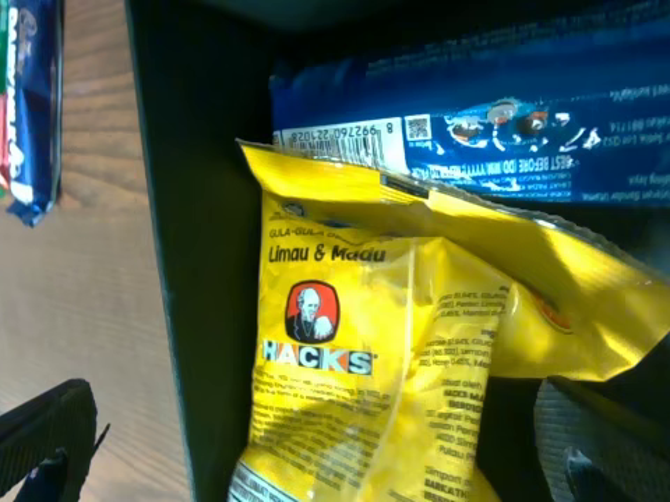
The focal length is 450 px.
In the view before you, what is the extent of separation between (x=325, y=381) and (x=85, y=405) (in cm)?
5.6

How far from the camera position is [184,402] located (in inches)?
4.93

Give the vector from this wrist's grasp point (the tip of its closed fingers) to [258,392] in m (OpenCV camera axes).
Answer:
(-0.016, 0.007, 0.035)

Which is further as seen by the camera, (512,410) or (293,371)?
(512,410)

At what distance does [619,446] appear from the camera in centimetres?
7.0

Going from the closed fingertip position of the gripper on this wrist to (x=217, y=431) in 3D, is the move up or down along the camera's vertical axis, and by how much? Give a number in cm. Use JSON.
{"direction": "down", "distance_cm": 2.0}

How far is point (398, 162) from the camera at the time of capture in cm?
11.7

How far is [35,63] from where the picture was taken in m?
0.243

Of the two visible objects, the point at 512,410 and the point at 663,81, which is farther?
the point at 512,410

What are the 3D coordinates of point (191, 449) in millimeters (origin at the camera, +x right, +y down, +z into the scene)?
(-41, 57, 128)

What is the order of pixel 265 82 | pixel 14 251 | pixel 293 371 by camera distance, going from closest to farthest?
pixel 293 371 → pixel 265 82 → pixel 14 251

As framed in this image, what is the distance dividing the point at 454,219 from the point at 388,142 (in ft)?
0.084

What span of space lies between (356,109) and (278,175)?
0.029 meters

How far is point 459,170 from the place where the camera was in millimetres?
111

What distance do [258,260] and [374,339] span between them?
52 mm

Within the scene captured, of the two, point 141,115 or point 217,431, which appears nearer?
point 141,115

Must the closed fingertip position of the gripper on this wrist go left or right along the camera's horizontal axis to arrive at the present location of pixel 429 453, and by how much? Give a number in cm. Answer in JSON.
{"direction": "right", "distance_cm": 2.6}

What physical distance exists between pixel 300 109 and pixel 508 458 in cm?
13.1

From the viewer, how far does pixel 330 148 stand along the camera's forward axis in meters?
0.124

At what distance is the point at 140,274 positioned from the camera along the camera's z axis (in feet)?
0.826

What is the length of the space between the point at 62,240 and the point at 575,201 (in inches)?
11.75

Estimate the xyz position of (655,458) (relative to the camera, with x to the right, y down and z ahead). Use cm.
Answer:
(4.4, 2.8, 6.4)

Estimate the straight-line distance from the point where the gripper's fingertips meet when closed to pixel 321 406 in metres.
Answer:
0.023

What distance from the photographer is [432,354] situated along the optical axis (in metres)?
0.103

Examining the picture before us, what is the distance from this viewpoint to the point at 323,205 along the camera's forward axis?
0.130m

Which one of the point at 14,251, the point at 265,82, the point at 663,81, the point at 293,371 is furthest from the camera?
the point at 14,251

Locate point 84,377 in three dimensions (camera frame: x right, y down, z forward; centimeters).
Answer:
(-17.7, 8.9, 30.9)
